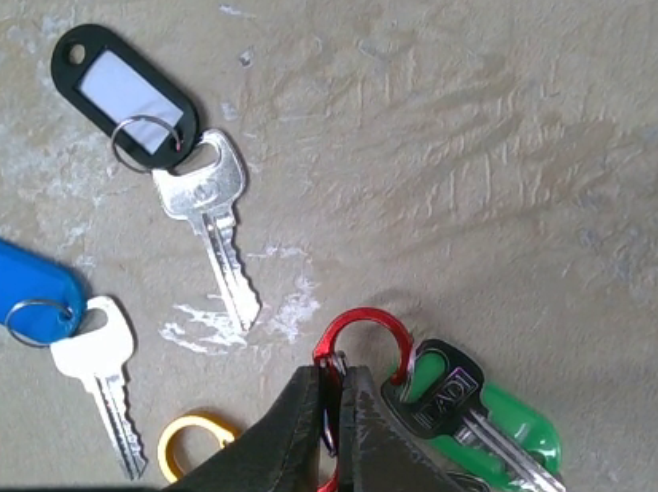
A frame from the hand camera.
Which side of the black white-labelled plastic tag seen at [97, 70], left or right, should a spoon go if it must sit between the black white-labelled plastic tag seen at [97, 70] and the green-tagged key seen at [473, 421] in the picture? Right
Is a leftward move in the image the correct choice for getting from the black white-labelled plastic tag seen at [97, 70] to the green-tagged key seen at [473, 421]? No
